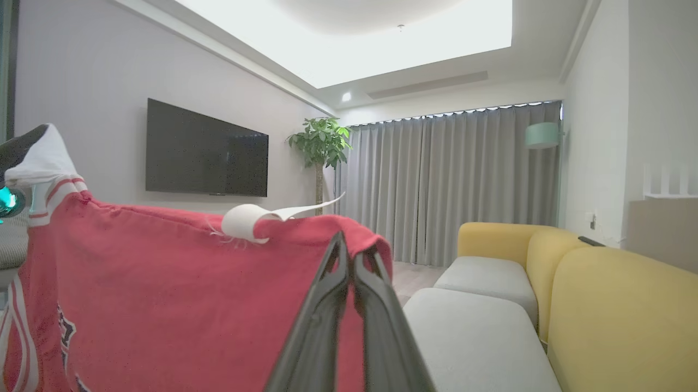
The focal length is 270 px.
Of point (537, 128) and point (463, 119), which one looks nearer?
point (537, 128)

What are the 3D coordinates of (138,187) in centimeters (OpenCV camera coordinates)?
(-163.9, -23.5, 205.0)

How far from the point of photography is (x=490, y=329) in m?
1.002

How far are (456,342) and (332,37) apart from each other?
2.919 meters

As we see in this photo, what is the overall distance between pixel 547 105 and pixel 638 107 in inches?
82.39

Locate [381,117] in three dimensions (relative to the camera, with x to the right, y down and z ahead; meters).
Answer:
(0.480, -1.489, 3.973)

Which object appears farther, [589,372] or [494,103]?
[494,103]

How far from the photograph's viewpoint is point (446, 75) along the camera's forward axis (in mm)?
3136

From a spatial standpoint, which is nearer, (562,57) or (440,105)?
(562,57)

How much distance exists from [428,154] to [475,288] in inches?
97.45

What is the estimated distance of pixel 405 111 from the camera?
3.792m

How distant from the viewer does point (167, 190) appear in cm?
216.8

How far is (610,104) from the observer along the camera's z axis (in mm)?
1507

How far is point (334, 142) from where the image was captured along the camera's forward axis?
11.570 ft

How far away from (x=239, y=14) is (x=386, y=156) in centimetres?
241.2

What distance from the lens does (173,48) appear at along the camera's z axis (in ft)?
7.274

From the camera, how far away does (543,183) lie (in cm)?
302.2
